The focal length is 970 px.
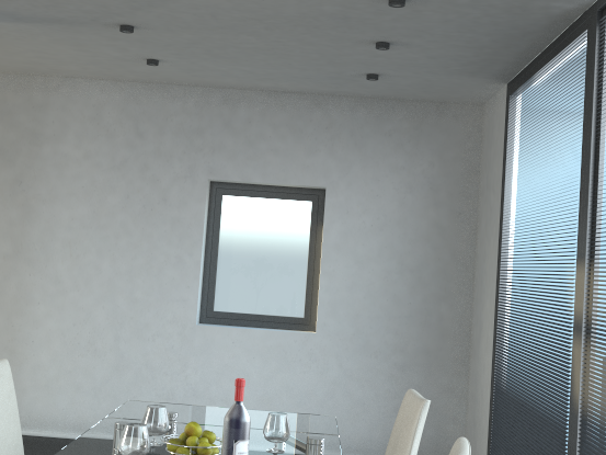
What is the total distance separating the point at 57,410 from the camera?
7.29 m

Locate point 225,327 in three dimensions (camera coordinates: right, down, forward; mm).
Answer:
(-583, 744, 7302)

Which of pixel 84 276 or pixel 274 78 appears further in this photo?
pixel 84 276

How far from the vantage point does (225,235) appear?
24.8 ft

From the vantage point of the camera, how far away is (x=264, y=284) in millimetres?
7528

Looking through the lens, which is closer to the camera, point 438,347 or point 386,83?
point 386,83

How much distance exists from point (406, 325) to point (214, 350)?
1444 millimetres

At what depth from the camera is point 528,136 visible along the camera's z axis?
5760 millimetres

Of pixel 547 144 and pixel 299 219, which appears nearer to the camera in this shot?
pixel 547 144

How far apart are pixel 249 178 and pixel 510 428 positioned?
2772mm

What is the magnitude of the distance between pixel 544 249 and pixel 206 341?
301 centimetres

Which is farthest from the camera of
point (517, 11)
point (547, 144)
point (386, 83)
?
point (386, 83)

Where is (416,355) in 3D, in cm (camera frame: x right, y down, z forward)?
(85, 95, 728)

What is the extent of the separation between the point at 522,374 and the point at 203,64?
114 inches

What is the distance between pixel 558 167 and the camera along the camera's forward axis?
16.4 ft

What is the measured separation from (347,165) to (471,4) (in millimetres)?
2810

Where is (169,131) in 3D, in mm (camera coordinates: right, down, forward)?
(-1019, -735, 7367)

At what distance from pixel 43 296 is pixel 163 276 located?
3.02ft

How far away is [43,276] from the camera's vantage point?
733 centimetres

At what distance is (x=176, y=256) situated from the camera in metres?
7.33

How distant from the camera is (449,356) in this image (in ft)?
23.9

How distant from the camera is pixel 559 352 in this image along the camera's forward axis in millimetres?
4704

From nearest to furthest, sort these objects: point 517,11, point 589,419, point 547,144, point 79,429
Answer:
point 589,419
point 517,11
point 547,144
point 79,429
